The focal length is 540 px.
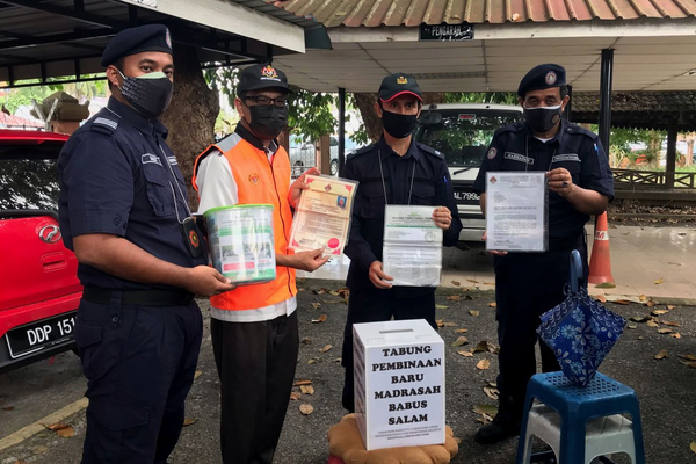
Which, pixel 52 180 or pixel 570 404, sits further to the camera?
pixel 52 180

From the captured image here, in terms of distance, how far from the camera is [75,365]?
4.39 metres

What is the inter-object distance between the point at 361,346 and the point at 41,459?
6.67 ft

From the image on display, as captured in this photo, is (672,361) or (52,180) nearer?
(52,180)

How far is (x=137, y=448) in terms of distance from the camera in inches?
75.0

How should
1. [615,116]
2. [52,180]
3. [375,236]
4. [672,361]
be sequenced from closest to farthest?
[375,236]
[52,180]
[672,361]
[615,116]

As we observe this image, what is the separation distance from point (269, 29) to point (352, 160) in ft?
9.16

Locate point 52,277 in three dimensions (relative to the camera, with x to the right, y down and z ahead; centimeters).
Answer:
(-186, 29, 340)

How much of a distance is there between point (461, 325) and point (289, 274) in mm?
3191

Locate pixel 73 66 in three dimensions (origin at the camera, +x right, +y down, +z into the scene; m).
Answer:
(-3.87, -2.33, 7.63)

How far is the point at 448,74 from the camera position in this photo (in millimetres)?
8867

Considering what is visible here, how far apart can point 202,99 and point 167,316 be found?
4163 mm

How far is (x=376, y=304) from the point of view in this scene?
2916mm

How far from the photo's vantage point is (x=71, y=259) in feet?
11.6

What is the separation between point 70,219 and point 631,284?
21.3ft

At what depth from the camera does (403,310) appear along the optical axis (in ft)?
9.60

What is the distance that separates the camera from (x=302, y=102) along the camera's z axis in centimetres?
1189

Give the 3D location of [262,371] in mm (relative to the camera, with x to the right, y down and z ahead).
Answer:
(-373, 611, 2361)

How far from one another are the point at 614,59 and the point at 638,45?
1063 mm

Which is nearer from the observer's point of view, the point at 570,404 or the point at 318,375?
the point at 570,404

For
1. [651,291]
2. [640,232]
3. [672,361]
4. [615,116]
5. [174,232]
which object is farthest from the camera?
[615,116]

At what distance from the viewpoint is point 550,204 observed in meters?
2.95

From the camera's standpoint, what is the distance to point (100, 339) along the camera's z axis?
1835 millimetres
